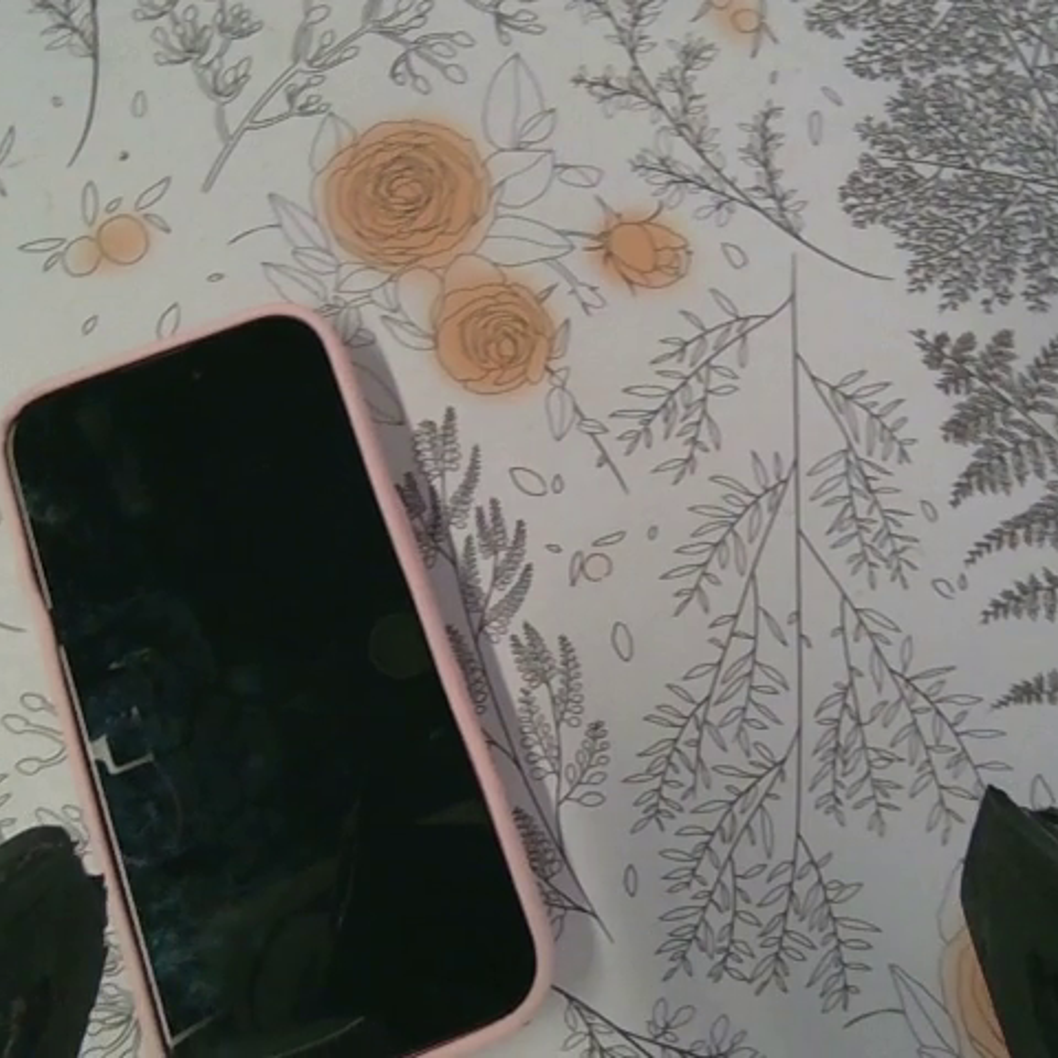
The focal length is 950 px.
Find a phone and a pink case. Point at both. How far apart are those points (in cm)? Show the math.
Phone: at (338, 920), depth ≈ 17.6 cm
Pink case: at (402, 541), depth ≈ 19.0 cm
Gap across the image ≈ 7.1 cm
Depth gap = 19.0 - 17.6 = 1.4 cm
Total distance = √(gap across the image² + depth gap²) = √(7.1² + 1.4²) = 7.2 cm
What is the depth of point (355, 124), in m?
0.22
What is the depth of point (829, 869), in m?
0.19
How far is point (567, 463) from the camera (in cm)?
20.4
